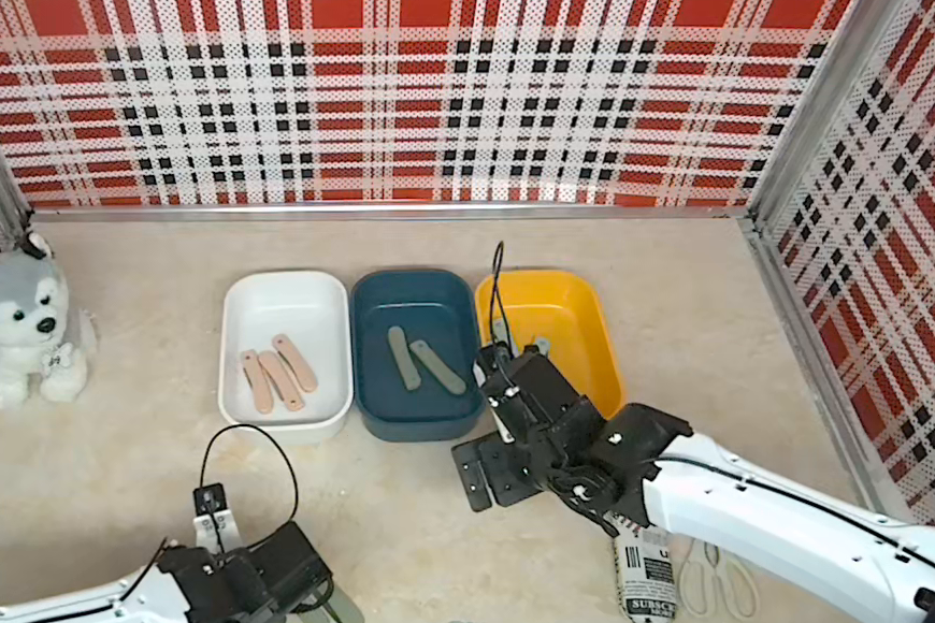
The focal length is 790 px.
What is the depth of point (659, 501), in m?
0.55
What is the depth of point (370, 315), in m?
1.11
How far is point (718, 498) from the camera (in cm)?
52.9
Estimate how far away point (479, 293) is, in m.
1.05
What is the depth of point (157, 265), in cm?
116.9
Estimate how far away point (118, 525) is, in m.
0.93
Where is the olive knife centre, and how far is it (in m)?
(398, 338), 1.076 m
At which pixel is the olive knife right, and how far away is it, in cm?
(454, 382), 103.2 cm
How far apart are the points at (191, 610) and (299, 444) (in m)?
0.40
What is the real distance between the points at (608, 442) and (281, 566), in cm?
29.2
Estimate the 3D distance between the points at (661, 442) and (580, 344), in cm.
51.3
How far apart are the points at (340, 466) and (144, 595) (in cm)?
42.4
